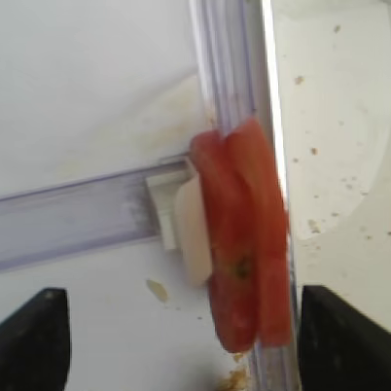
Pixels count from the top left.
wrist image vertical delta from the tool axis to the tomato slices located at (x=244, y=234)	Up: 0.1 cm.
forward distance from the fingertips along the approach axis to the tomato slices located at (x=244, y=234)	5.0 cm.
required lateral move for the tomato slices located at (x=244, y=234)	Right.
